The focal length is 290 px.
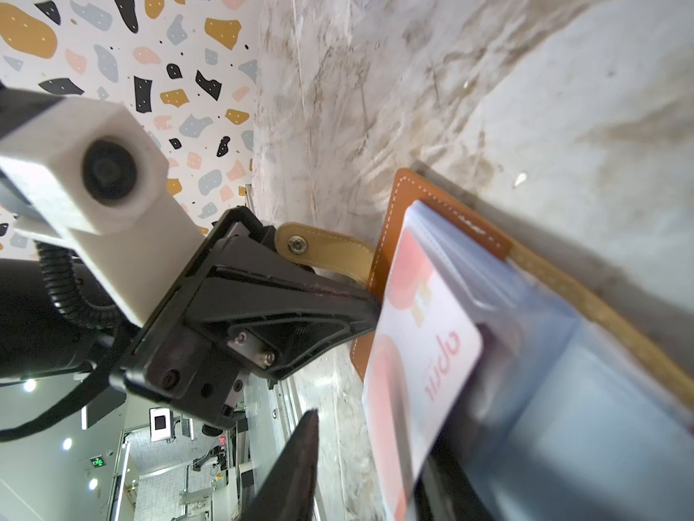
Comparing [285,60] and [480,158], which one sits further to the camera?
[285,60]

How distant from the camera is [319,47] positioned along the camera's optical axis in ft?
0.683

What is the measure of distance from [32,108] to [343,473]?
219mm

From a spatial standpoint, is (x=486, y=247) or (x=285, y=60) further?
(x=285, y=60)

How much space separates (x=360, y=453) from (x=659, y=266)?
164mm

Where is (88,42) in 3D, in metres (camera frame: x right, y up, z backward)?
(-0.383, 0.303, -0.456)

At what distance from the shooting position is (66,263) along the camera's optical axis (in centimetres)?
13.6

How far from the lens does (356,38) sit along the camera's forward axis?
15.6 cm

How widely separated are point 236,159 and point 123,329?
509 millimetres

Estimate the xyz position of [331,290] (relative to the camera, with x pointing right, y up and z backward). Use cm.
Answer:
(-0.6, -1.2, -12.4)

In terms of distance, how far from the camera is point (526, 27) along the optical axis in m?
0.071

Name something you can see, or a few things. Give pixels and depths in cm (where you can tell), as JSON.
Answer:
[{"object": "bluish sleeves", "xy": [540, 361]}, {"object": "snap strap", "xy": [328, 252], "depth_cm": 15.1}, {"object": "holder", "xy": [432, 203], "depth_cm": 9.7}, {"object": "card", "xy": [423, 343]}]

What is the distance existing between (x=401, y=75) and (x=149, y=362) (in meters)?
0.147

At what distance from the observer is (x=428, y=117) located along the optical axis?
10.6 centimetres

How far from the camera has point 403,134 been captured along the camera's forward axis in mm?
120

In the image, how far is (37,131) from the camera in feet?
0.288

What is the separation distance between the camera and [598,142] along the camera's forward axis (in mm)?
58

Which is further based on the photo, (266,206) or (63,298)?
(266,206)
